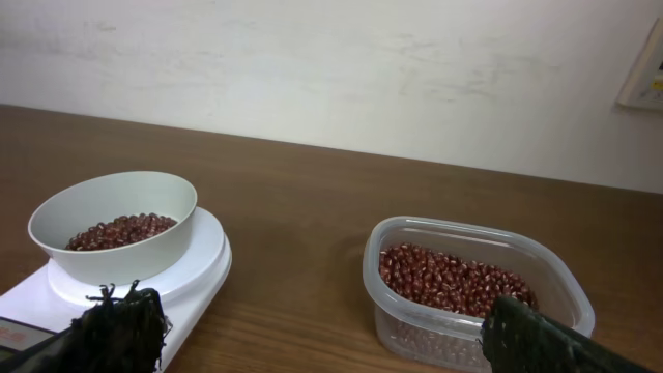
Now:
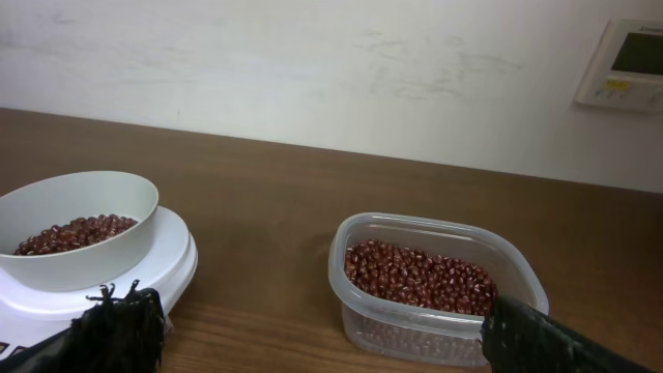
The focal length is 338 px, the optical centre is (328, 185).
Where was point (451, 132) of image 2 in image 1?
[483, 135]
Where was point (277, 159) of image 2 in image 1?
[306, 161]
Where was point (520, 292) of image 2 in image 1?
[562, 302]
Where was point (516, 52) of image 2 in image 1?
[554, 52]
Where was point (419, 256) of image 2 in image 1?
[453, 261]
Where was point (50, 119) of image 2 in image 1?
[91, 121]
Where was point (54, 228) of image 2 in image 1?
[100, 225]
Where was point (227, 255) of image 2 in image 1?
[259, 255]
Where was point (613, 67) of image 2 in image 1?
[660, 67]
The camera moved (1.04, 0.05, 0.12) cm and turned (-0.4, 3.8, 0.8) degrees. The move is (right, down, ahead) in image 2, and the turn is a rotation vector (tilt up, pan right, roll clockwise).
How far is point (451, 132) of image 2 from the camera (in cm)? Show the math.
Same point in image 1: (483, 135)
Lens distortion: small
Without the rotation = (483, 135) rotated by (0.4, -3.8, -0.8) degrees = (456, 132)
Disparity in x = 456 - 451 = 5 px, too small to triangulate
Depth ≈ 59.7 cm
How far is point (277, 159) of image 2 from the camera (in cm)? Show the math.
Same point in image 1: (306, 161)
Lens distortion: small
Without the rotation = (306, 161) rotated by (0.4, -3.8, -0.8) degrees = (283, 159)
Disparity in x = 283 - 277 = 6 px, too small to triangulate
Depth ≈ 57.5 cm
